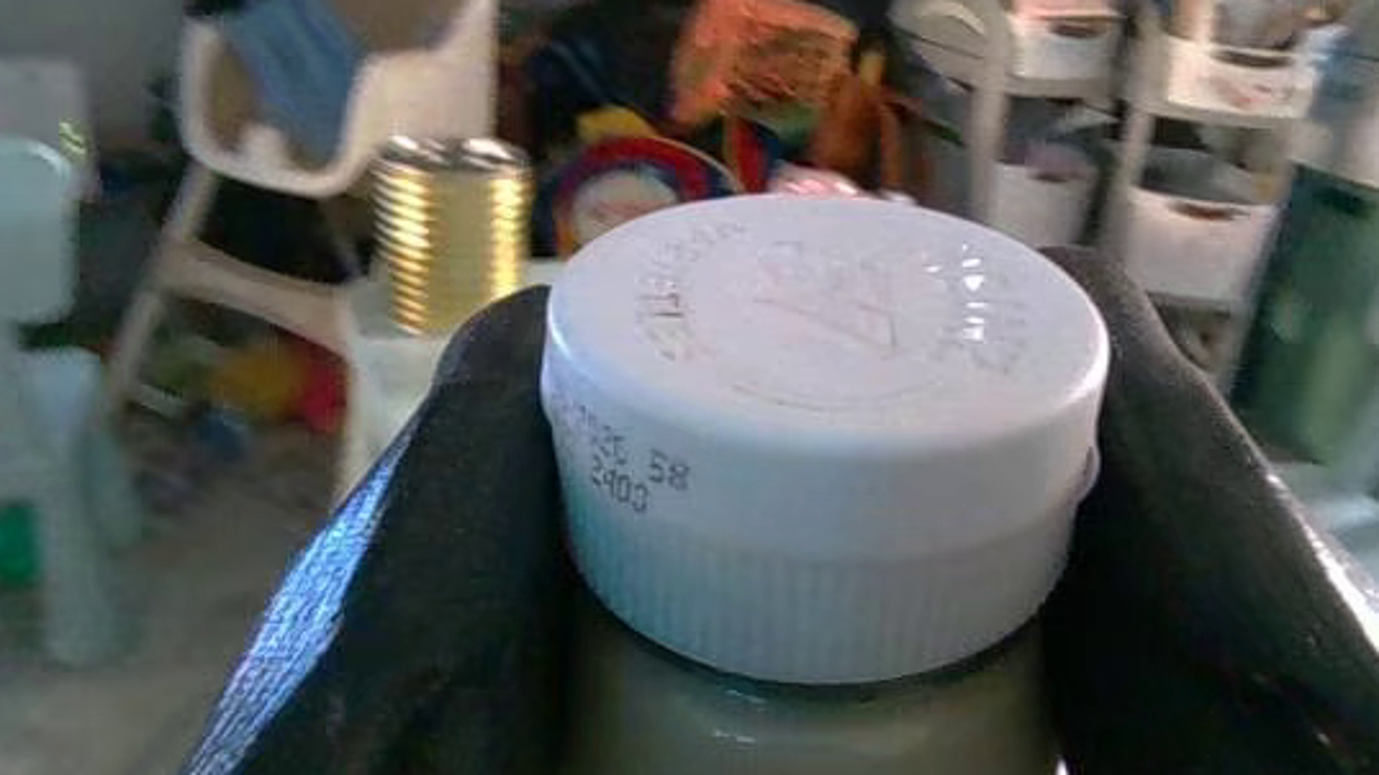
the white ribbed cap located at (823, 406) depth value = 0.058 meters.
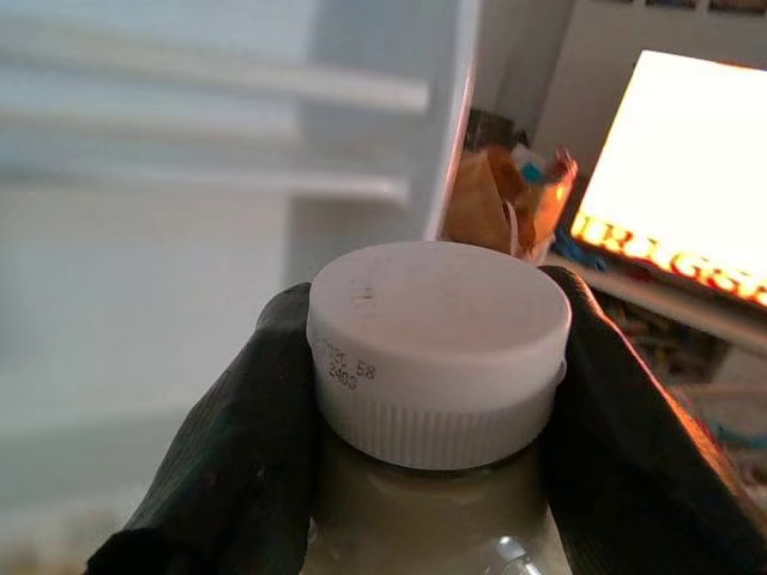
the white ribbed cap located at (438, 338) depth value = 0.059 meters.
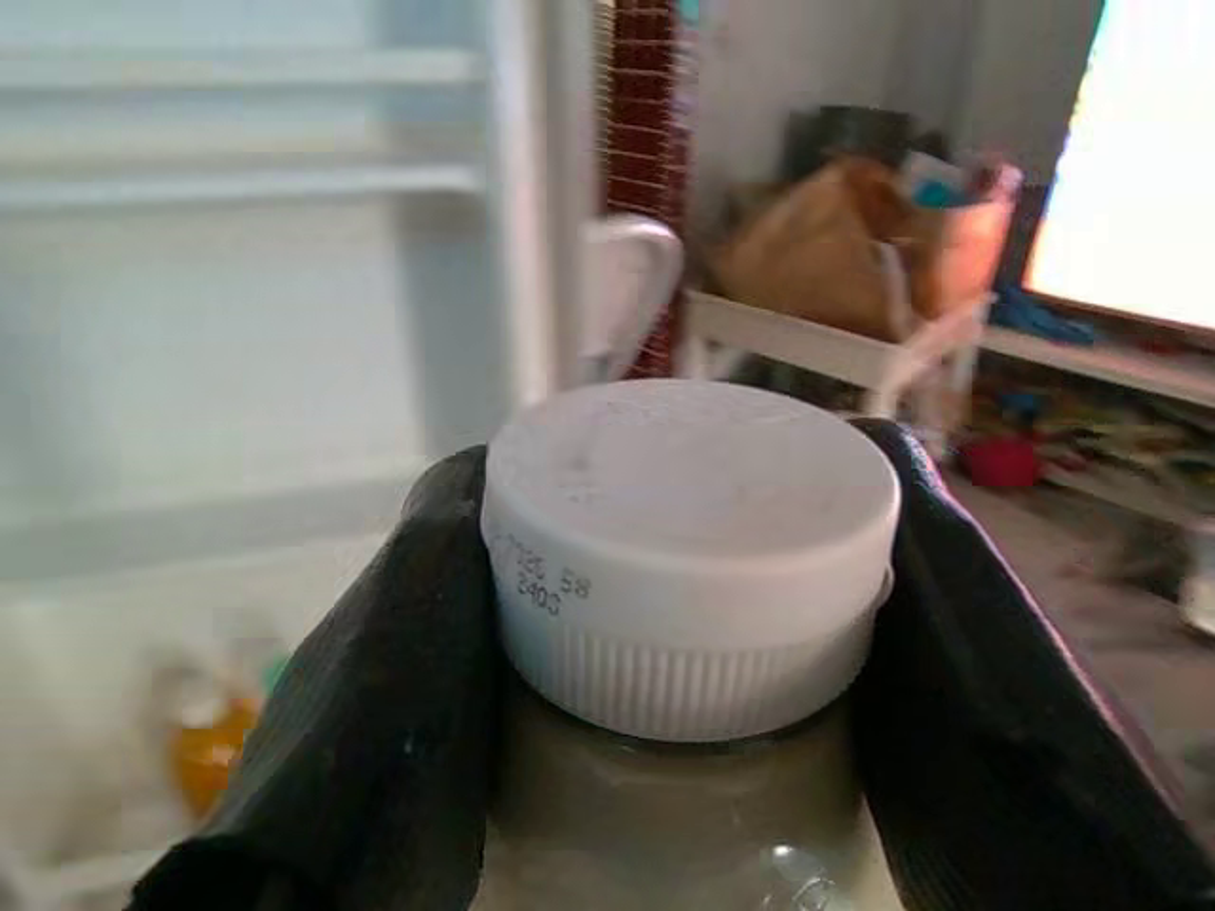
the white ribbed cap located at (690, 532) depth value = 0.060 meters.
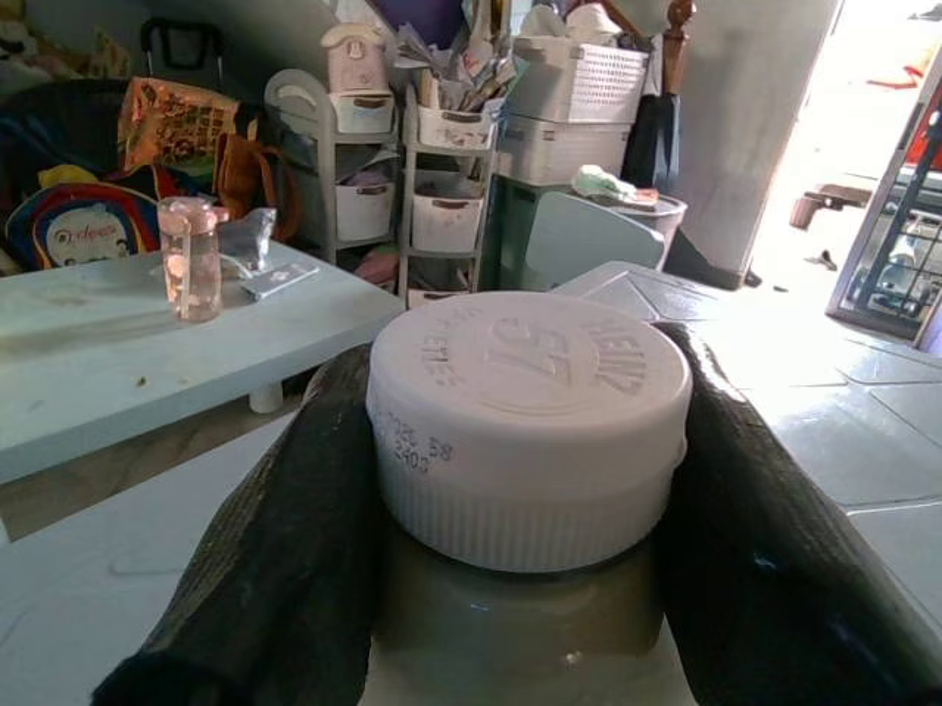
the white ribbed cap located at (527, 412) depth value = 0.058 meters.
